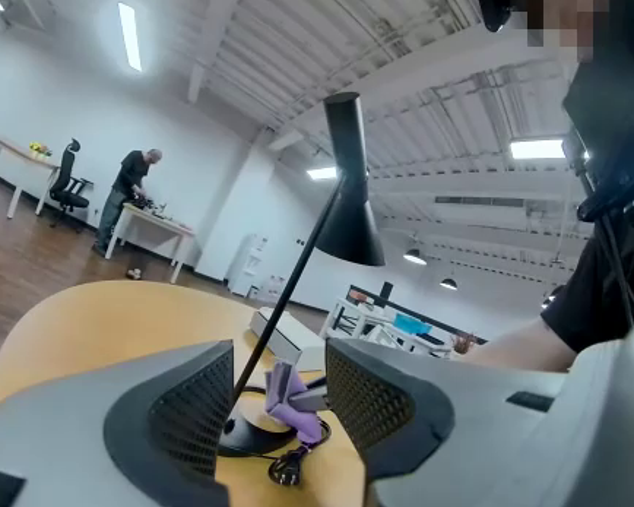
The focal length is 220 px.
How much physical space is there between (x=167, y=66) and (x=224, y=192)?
226.2cm

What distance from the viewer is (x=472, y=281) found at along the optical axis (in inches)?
186.61

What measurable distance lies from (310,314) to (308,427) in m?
4.091

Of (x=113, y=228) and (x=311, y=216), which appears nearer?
(x=113, y=228)

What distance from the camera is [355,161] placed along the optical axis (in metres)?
0.270

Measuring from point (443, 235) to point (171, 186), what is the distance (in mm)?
5046

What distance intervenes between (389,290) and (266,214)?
271.7 cm

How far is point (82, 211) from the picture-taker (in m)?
2.094

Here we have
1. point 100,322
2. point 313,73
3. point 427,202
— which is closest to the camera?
point 100,322

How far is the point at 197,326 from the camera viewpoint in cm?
54.7

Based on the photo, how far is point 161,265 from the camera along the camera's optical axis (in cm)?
274.1

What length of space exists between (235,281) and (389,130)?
3.090 m

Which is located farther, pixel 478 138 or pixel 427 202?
pixel 427 202

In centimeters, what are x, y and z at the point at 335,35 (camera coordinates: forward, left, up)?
(140.4, -23.5, 187.4)

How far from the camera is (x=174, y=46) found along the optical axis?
67.35 inches

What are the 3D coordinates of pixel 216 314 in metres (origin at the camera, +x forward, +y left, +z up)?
(0.688, 0.328, -0.213)

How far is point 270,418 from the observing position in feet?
1.120

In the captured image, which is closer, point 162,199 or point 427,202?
point 162,199

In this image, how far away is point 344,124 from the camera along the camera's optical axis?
229 millimetres

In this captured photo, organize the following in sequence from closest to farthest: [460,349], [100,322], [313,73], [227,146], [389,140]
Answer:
[100,322]
[460,349]
[313,73]
[389,140]
[227,146]

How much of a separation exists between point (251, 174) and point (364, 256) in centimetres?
343.6

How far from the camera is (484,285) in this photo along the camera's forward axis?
4528mm

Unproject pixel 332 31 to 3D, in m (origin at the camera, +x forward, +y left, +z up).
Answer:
(1.365, -0.209, 1.888)
